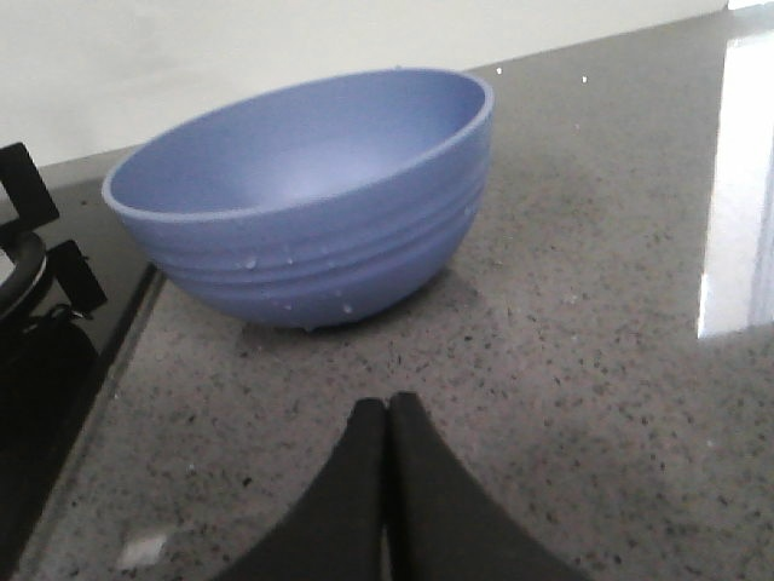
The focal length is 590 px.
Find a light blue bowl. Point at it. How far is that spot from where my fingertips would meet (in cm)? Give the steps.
Where the fingertips would meet: at (394, 438), depth: about 11.7 cm
Light blue bowl: at (305, 205), depth: about 16.6 cm
Ahead = object depth - fingertip depth = 16.6 - 11.7 = 4.9 cm
Right of the fingertips: about -2.5 cm
Down from the fingertips: about -5.2 cm
Distance = sqrt(ahead^2 + right^2 + down^2) = sqrt(4.9^2 + (-2.5)^2 + (-5.2)^2) = 7.6 cm
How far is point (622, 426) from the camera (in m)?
0.17
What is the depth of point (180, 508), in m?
0.18
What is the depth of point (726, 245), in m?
0.23
